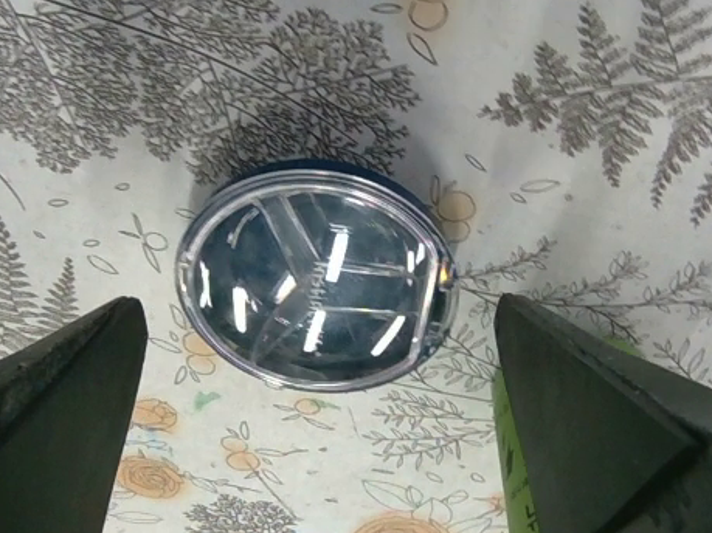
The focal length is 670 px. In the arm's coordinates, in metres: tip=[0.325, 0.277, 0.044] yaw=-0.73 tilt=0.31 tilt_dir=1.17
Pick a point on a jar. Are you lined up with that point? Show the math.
Jar: pixel (314, 276)
Going straight down, the gripper lands at: (331, 237)
Offset right in the image ≈ -0.005 m
Offset up in the image ≈ -0.012 m
Image right, in the arm's axes = (cos(yaw), sin(yaw)) = (cos(-0.73), sin(-0.73)) = (0.745, -0.667)
Image up, in the arm's axes = (-sin(yaw), cos(yaw)) = (0.667, 0.745)
Move = offset right × image right + offset up × image up = -0.005 × (0.745, -0.667) + (-0.012) × (0.667, 0.745) = (-0.012, -0.006) m
Goal = tip + move = (0.325, 0.277) + (-0.012, -0.006) = (0.313, 0.271) m
Length of the move = √((-0.012)² + (-0.006)²) = 0.013 m
Lined up (within 0.02 m)? 0.013 < 0.02, so yes
